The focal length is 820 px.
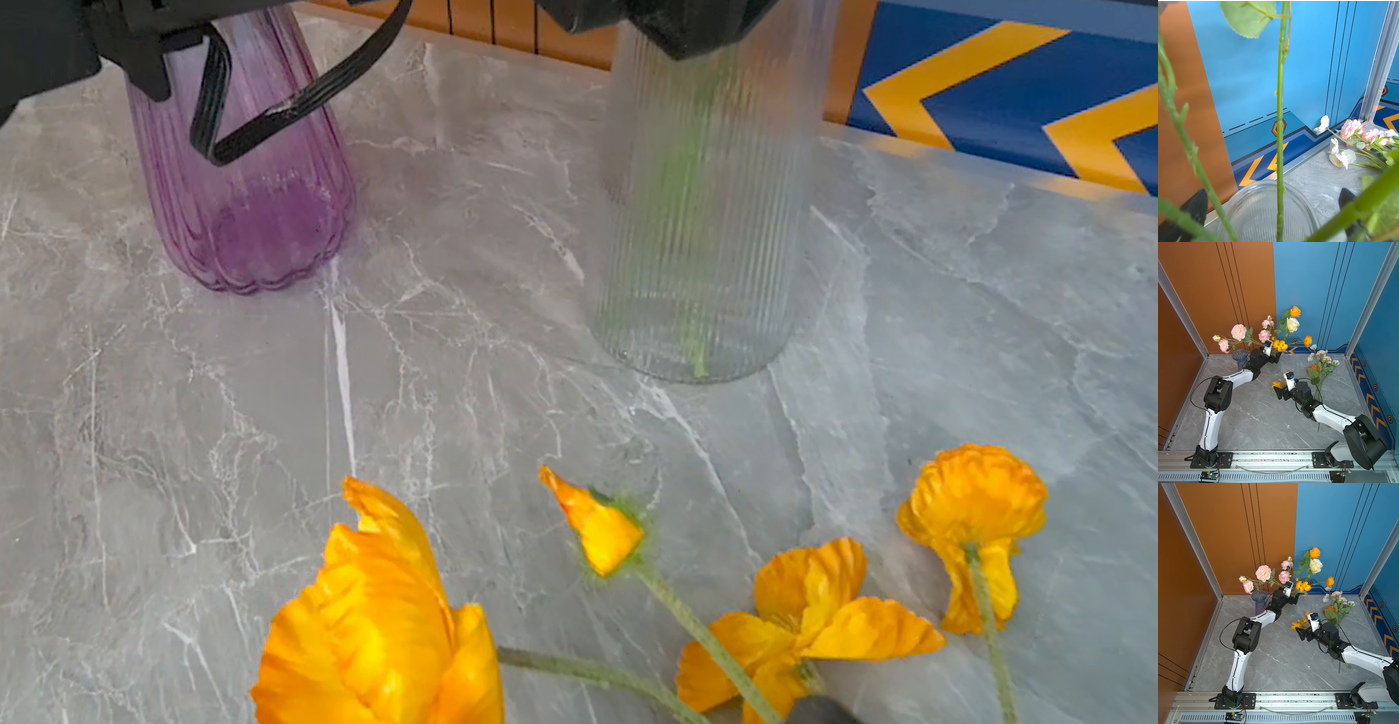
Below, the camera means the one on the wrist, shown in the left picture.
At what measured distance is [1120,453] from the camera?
0.358 m

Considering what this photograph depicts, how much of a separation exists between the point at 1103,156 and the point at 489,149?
1.000 feet

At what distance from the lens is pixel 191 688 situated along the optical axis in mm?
274

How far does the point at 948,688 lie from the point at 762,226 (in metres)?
0.150

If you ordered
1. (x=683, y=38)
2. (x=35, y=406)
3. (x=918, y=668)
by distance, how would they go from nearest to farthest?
(x=683, y=38), (x=918, y=668), (x=35, y=406)

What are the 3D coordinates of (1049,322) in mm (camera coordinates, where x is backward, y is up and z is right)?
(-398, 19, 185)

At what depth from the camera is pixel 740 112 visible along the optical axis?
30.5cm

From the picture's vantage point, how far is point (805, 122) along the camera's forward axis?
1.029 ft

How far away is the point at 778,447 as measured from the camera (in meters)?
0.351

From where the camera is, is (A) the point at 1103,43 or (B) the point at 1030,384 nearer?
(B) the point at 1030,384

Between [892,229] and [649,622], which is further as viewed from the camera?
[892,229]

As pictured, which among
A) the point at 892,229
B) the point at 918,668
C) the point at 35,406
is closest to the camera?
the point at 918,668

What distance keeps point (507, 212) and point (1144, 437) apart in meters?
0.266

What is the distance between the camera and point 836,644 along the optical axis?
0.917 ft

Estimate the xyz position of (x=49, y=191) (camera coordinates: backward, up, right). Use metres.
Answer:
(-0.446, 0.098, -0.329)

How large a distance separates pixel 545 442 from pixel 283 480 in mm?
108

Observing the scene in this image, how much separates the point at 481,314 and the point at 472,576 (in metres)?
0.125

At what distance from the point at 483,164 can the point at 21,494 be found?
0.938ft

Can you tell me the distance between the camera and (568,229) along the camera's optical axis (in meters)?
0.427

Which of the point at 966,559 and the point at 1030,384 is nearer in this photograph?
the point at 966,559

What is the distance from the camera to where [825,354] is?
38.2 cm

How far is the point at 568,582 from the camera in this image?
12.18 inches

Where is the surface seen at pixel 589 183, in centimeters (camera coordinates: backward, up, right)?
(-45.2, 9.1, 0.2)
